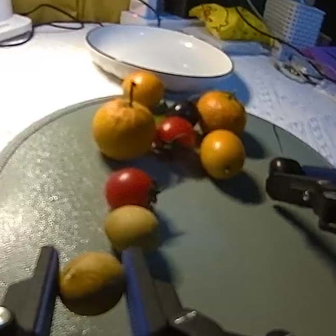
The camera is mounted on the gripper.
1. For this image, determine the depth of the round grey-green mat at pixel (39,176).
189 mm
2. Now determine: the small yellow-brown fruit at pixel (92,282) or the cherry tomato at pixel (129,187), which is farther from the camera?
the cherry tomato
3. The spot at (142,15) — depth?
487 mm
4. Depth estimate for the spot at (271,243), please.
195 mm
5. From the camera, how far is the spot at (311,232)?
213 mm
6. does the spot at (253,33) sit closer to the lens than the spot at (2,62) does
no
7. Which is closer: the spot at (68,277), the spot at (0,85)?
the spot at (68,277)
